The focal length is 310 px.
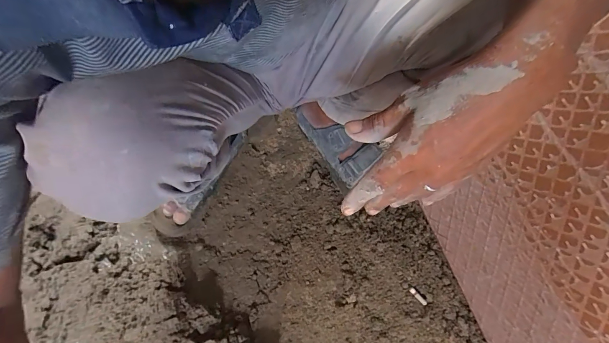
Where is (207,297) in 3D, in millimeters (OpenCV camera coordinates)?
(-162, 209, 508)

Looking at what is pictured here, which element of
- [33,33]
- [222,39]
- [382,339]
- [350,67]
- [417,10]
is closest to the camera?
[33,33]

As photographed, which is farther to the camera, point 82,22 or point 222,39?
point 222,39

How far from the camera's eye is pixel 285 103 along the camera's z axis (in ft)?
1.667

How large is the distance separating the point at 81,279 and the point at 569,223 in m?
0.693

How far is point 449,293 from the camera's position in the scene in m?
0.511

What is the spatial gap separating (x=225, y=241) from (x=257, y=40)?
0.385 m

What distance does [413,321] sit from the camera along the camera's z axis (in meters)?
0.496

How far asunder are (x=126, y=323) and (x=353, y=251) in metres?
0.371

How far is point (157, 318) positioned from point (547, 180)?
570 mm

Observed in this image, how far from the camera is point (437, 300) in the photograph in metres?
0.506

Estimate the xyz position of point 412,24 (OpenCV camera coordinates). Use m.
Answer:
(0.116, -0.158, 0.328)

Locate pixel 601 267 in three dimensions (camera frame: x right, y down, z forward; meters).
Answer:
(0.342, 0.110, 0.352)

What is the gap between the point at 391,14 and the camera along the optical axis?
13.65 inches

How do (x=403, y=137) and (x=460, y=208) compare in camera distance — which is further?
(x=460, y=208)

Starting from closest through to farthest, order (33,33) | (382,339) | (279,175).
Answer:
(33,33) < (382,339) < (279,175)

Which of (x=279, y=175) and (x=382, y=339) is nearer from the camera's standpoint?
(x=382, y=339)

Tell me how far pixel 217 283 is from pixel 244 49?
39.1cm

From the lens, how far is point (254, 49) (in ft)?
1.011

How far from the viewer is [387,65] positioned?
365mm

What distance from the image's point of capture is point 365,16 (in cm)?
36.8

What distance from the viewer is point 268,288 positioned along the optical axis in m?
0.530

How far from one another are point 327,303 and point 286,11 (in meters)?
0.449
